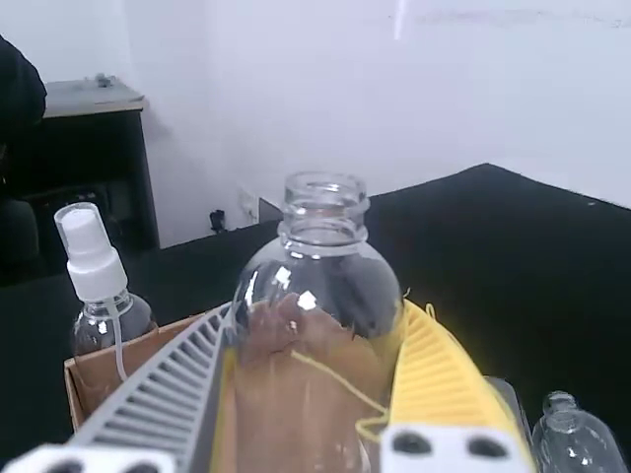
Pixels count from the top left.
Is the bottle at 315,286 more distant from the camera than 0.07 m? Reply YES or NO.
YES
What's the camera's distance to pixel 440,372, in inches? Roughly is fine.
4 in
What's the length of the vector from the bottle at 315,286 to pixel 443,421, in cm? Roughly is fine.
4 cm
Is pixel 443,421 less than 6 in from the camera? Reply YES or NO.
YES
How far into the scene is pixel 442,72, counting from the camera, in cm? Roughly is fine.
81 cm
